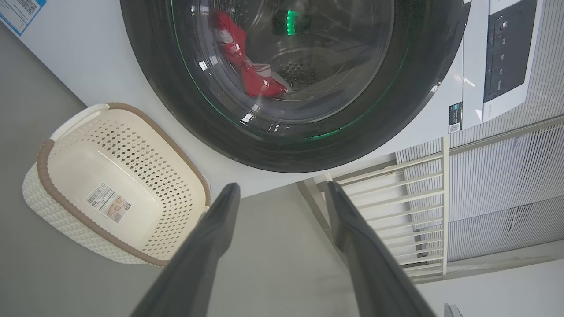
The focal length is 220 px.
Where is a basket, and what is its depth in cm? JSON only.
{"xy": [116, 189], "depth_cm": 48.1}
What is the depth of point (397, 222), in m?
2.173
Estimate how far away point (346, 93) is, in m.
0.402
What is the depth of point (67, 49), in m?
0.370
